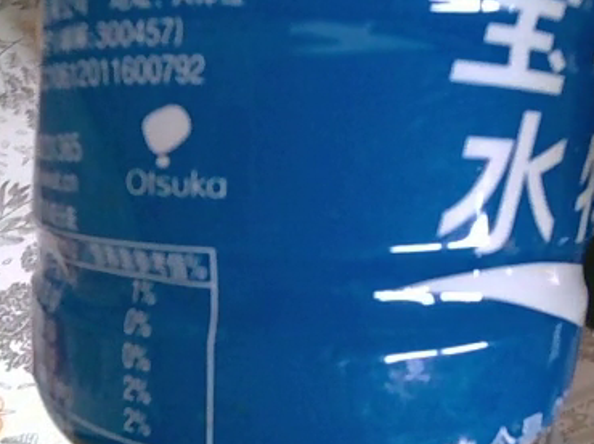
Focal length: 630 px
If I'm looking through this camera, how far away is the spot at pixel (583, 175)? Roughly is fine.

66 millimeters.

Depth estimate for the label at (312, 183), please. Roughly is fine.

52 millimeters.

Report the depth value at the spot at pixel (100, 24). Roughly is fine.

57 millimeters.

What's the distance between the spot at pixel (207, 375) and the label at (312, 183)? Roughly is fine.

19 millimeters.

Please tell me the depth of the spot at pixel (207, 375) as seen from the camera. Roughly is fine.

53 millimeters.

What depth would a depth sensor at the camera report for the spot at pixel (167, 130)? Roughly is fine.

54 millimeters.

